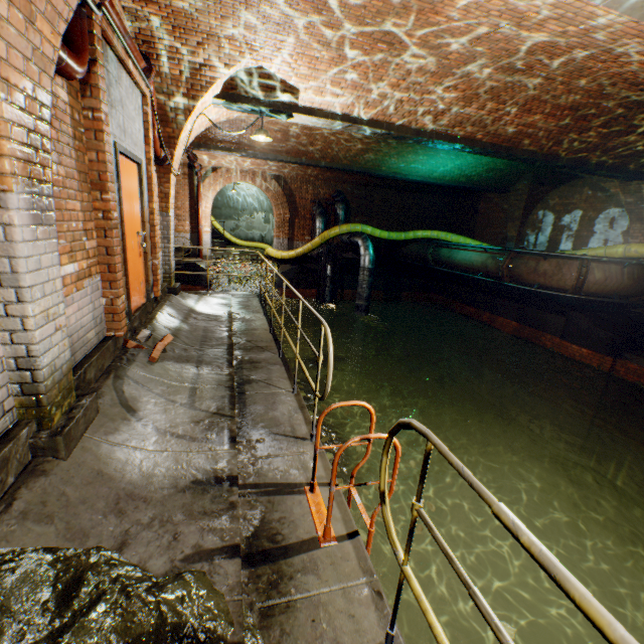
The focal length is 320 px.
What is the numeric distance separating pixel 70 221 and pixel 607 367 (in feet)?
41.5

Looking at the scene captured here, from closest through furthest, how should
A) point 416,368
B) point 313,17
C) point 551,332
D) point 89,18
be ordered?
point 89,18
point 313,17
point 551,332
point 416,368

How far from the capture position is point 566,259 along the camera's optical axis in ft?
30.2

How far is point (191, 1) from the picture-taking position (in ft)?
13.5

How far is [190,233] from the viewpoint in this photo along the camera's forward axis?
51.0 feet

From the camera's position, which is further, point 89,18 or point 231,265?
point 231,265

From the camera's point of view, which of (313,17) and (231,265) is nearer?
(313,17)

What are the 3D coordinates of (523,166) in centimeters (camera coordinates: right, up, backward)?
(699, 539, -1116)

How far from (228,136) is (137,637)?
11.3 metres

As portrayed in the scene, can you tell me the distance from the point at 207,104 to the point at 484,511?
12304 mm

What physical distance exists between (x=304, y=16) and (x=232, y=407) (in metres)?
5.07

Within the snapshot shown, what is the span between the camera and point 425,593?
278 inches

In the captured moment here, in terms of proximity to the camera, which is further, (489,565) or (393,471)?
(489,565)

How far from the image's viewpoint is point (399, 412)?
559 inches

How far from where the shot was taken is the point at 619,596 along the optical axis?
23.3ft

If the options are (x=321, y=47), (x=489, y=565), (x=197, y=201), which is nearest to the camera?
(x=321, y=47)

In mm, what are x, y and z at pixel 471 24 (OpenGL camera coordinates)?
(1871, 3723, -4031)

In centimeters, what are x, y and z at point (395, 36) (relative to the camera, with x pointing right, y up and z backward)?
(103, 397, -448)

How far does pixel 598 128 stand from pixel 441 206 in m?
12.0

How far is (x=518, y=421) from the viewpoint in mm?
12234

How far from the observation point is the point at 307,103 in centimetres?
634

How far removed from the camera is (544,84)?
17.8 feet

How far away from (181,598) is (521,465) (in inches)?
482
